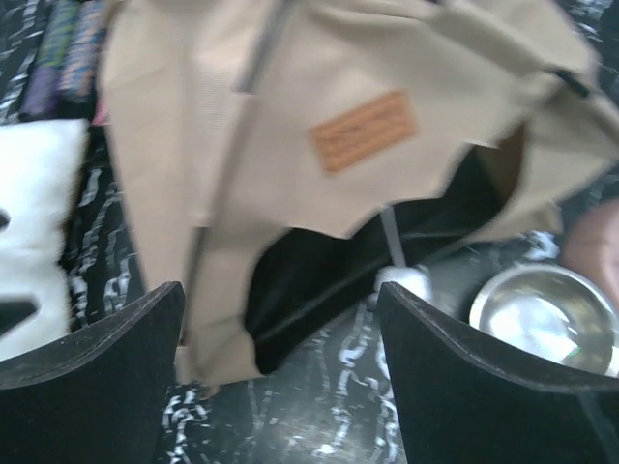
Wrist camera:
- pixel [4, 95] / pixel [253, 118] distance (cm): 57.4
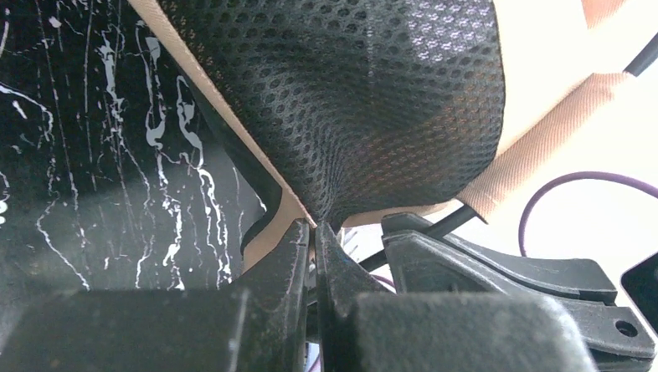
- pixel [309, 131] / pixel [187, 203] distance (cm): 23.4
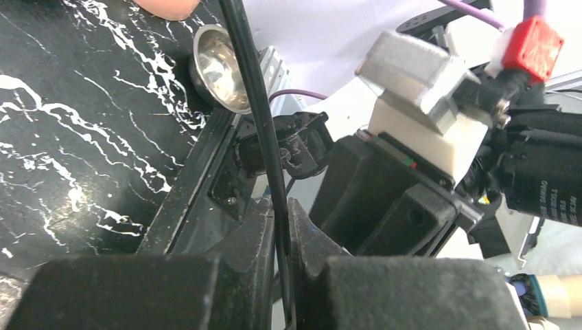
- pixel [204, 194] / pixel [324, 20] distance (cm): 40.3
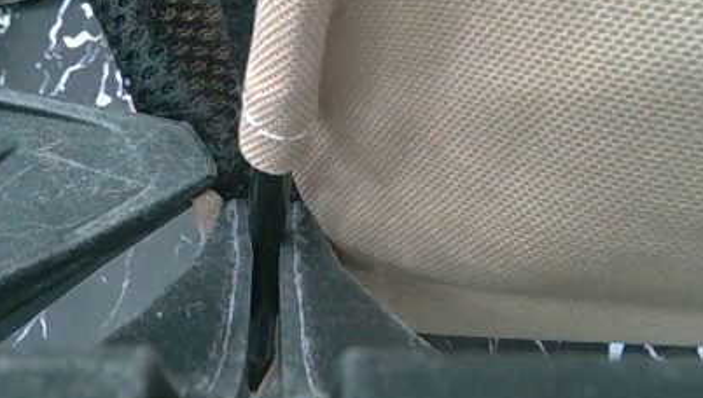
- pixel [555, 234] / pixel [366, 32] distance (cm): 4.5
